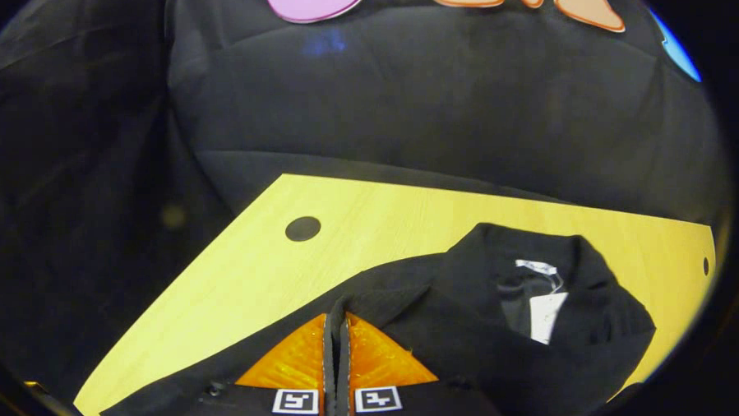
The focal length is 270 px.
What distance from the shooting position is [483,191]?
1.511ft

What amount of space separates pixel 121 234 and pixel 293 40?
66.0 centimetres

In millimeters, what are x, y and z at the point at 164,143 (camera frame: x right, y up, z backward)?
(-597, 232, -618)

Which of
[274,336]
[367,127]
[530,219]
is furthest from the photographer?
[367,127]

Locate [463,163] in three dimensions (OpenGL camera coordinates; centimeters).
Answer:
(16.9, 9.1, -46.0)

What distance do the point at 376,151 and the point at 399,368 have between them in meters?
0.469

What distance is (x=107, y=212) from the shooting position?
42.9 centimetres

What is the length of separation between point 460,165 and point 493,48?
0.241m

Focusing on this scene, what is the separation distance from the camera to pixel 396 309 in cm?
22.0

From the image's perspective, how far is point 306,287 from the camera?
10.45 inches

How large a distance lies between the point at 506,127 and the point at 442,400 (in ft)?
1.434

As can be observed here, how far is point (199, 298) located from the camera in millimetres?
252

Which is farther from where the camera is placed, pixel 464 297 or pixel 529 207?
pixel 529 207

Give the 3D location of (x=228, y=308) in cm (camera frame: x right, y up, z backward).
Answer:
(-14.8, -12.2, -24.2)

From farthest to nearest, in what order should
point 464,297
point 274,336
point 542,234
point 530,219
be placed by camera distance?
point 530,219
point 542,234
point 464,297
point 274,336

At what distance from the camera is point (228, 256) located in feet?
1.006

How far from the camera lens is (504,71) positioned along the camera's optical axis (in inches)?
12.97

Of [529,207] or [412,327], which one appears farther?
[529,207]

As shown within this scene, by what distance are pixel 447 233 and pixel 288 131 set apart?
42.7 cm

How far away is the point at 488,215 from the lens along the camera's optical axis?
347 millimetres

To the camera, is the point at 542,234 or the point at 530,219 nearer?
the point at 542,234

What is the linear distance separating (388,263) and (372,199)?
14.0cm

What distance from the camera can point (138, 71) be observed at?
462mm
